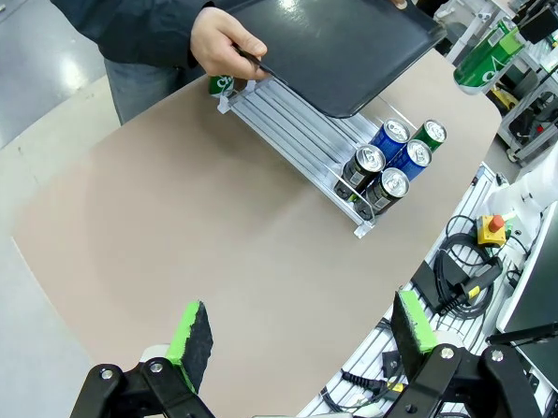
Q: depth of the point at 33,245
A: 48.3 centimeters
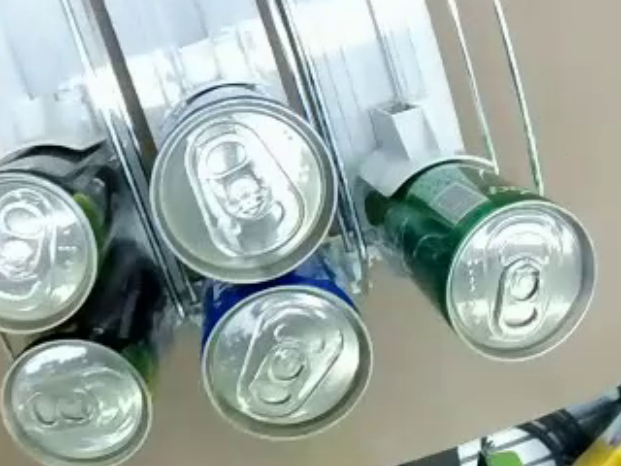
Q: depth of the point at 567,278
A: 21.6 centimeters
